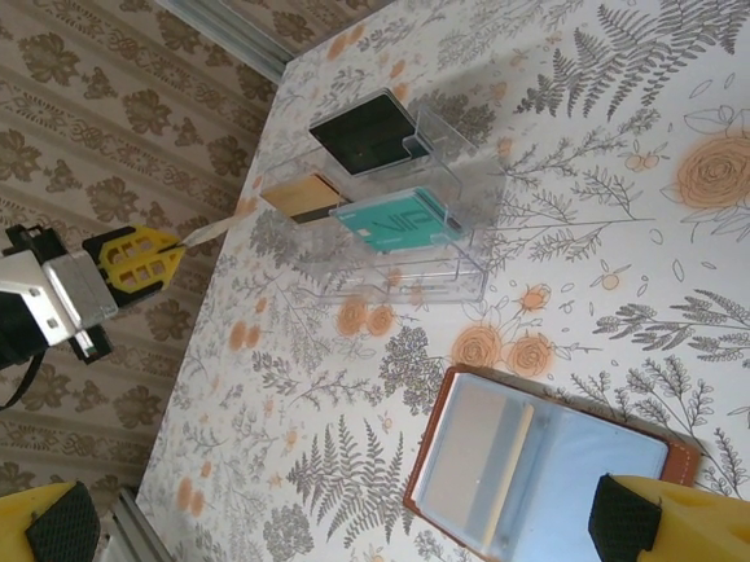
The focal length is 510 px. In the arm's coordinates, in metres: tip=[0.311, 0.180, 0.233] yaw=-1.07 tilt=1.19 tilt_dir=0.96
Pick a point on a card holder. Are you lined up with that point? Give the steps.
Card holder: at (543, 486)
Spot straight below the gripper: (721, 560)
Error right in the image ≈ -0.068 m
Error up in the image ≈ 0.041 m
Image right, in the arm's axes = (cos(yaw), sin(yaw)) = (cos(-1.07), sin(-1.07)) = (0.480, -0.877)
Image up, in the arm's axes = (-sin(yaw), cos(yaw)) = (0.877, 0.480)
Move = error right × image right + error up × image up = -0.068 × (0.480, -0.877) + 0.041 × (0.877, 0.480) = (0.003, 0.079) m
Target = tip + move = (0.311, 0.180) + (0.003, 0.079) = (0.314, 0.259) m
Distance to move = √(0.003² + 0.079²) = 0.079 m
Lined up (within 0.02 m)? 0.079 ≥ 0.02, so no
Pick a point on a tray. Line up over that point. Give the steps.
Tray: at (439, 279)
Spot straight below the gripper: (721, 560)
Error right in the image ≈ -0.120 m
Error up in the image ≈ 0.208 m
Image right, in the arm's axes = (cos(yaw), sin(yaw)) = (cos(-1.07), sin(-1.07)) = (0.480, -0.877)
Image up, in the arm's axes = (-sin(yaw), cos(yaw)) = (0.877, 0.480)
Move = error right × image right + error up × image up = -0.120 × (0.480, -0.877) + 0.208 × (0.877, 0.480) = (0.125, 0.205) m
Target = tip + move = (0.311, 0.180) + (0.125, 0.205) = (0.436, 0.385) m
Distance to move = √(0.125² + 0.205²) = 0.240 m
Lined up before moving (within 0.02 m)? 0.240 ≥ 0.02, so no
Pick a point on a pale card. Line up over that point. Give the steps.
Pale card: at (476, 456)
Spot straight below the gripper: (721, 560)
Error right in the image ≈ -0.107 m
Error up in the image ≈ 0.065 m
Image right, in the arm's axes = (cos(yaw), sin(yaw)) = (cos(-1.07), sin(-1.07)) = (0.480, -0.877)
Image up, in the arm's axes = (-sin(yaw), cos(yaw)) = (0.877, 0.480)
Move = error right × image right + error up × image up = -0.107 × (0.480, -0.877) + 0.065 × (0.877, 0.480) = (0.006, 0.125) m
Target = tip + move = (0.311, 0.180) + (0.006, 0.125) = (0.317, 0.305) m
Distance to move = √(0.006² + 0.125²) = 0.125 m
Lined up before moving (within 0.02 m)? 0.125 ≥ 0.02, so no
